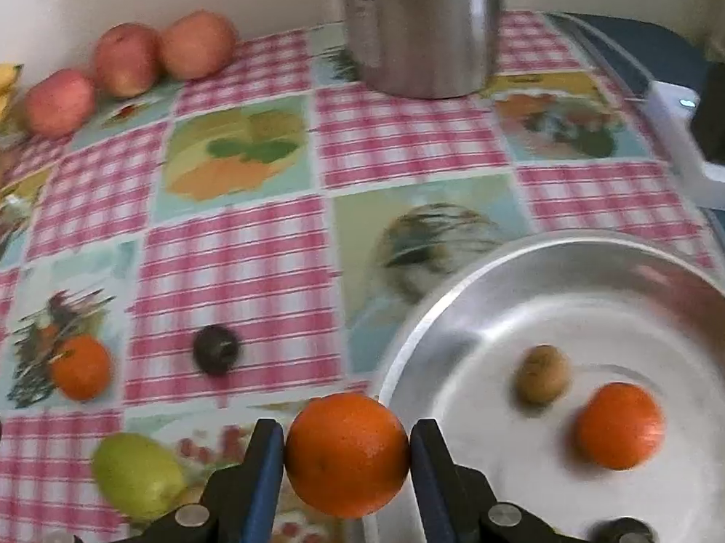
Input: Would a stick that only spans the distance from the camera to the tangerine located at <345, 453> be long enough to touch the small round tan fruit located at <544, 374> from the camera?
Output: no
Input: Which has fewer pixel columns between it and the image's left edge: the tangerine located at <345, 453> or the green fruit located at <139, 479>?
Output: the green fruit
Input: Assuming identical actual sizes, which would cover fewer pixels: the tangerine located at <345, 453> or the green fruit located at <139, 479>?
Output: the green fruit
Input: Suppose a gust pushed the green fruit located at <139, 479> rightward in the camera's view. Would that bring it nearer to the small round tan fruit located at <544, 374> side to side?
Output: yes
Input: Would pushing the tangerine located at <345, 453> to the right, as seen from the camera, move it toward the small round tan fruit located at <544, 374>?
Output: yes
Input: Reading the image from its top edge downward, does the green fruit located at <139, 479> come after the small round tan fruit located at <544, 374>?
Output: yes
